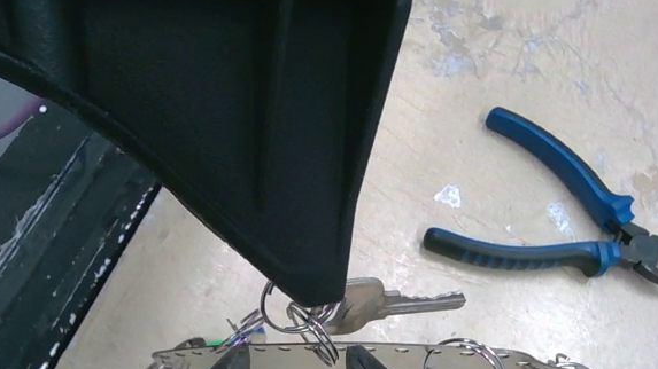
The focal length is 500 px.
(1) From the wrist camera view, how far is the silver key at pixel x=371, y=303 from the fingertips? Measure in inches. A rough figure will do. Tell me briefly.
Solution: Around 1 inch to the silver key at pixel x=371, y=303.
